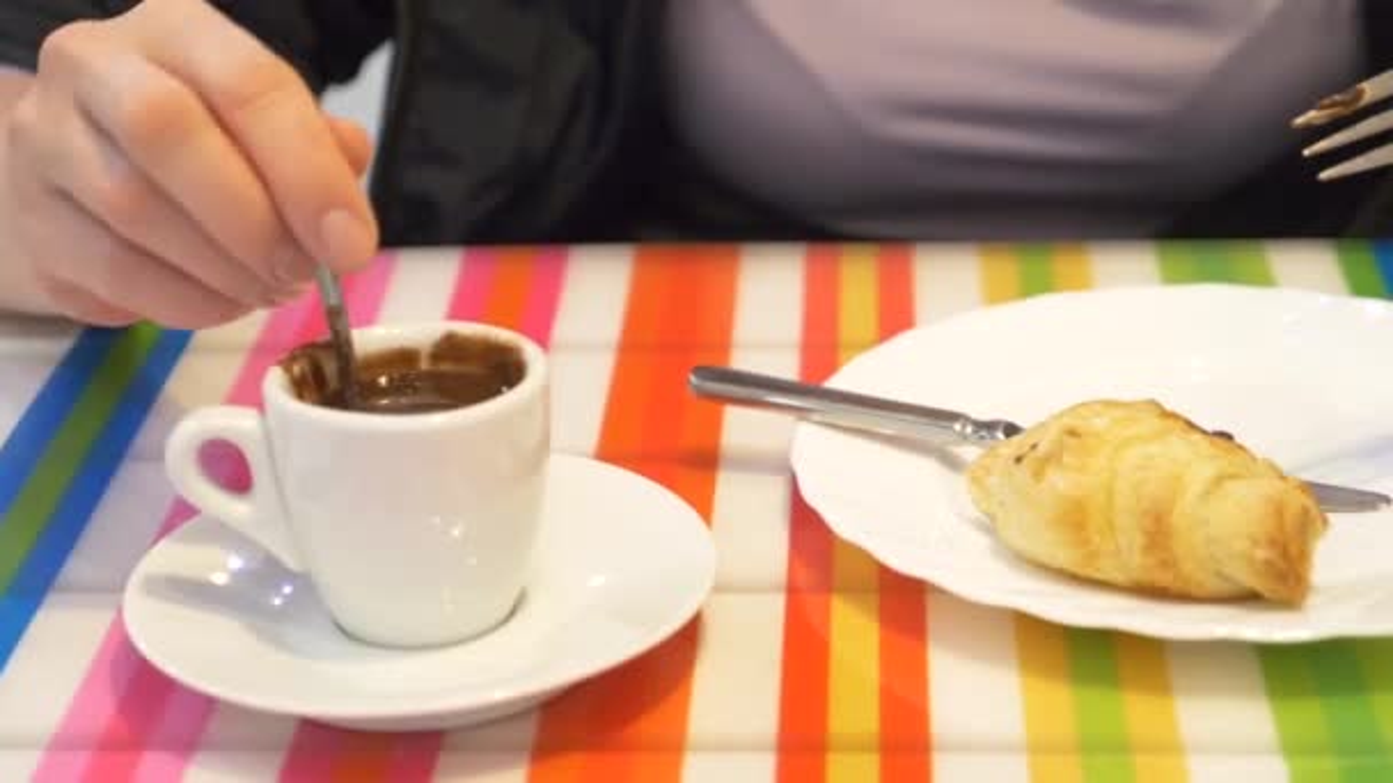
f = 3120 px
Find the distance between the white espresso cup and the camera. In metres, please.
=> 0.730 meters
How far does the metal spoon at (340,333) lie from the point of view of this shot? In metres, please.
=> 0.765 meters
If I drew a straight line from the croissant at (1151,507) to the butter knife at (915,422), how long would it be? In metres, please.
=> 0.104 meters
